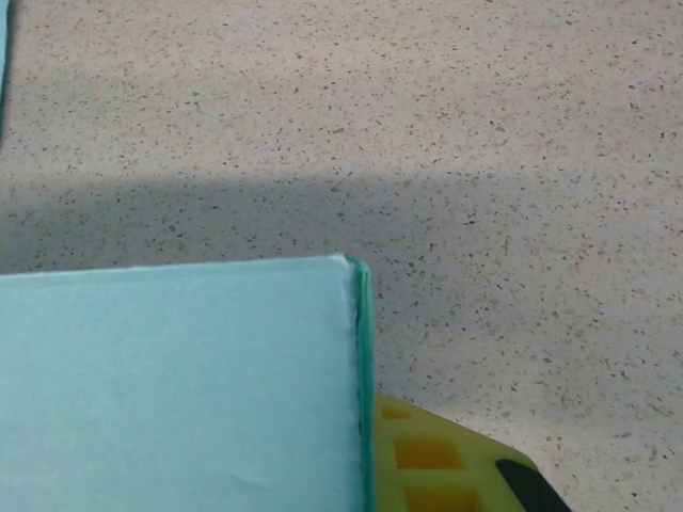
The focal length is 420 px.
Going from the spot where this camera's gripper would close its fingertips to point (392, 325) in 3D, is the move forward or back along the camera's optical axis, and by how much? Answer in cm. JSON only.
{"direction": "forward", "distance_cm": 12.5}

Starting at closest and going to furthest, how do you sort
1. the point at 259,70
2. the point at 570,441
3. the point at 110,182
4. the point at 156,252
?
the point at 570,441, the point at 156,252, the point at 110,182, the point at 259,70

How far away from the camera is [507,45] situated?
28.6 cm

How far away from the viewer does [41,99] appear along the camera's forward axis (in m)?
0.30

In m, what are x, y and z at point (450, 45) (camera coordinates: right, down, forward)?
(0.075, -0.151, 0.290)

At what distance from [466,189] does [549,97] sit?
0.09 metres

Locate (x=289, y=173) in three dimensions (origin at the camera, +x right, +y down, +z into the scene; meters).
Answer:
(-0.033, -0.054, 0.260)

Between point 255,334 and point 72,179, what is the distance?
27.7 centimetres

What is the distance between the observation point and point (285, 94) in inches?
11.23

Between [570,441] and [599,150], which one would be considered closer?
[570,441]

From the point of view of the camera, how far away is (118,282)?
0.06 m

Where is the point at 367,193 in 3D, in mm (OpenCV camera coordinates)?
(15, -40, 250)

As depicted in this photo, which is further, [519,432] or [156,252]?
[156,252]

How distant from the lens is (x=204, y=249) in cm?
24.5

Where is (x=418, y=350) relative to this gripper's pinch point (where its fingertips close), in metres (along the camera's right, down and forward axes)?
(0.037, 0.011, 0.119)

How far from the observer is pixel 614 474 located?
184 millimetres

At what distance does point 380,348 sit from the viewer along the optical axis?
0.703 ft

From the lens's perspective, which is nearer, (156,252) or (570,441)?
(570,441)

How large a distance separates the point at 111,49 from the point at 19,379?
13.50 inches

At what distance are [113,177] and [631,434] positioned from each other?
1.058 feet

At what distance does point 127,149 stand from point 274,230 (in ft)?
0.41

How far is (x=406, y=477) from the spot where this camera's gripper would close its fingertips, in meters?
0.03

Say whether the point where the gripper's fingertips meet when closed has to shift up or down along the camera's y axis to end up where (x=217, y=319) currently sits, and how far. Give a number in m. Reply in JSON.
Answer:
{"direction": "up", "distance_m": 0.026}

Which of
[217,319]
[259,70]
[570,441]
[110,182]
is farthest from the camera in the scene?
[259,70]

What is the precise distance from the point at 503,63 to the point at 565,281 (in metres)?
0.16

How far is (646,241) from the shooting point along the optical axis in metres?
0.22

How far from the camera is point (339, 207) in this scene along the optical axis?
0.25 metres
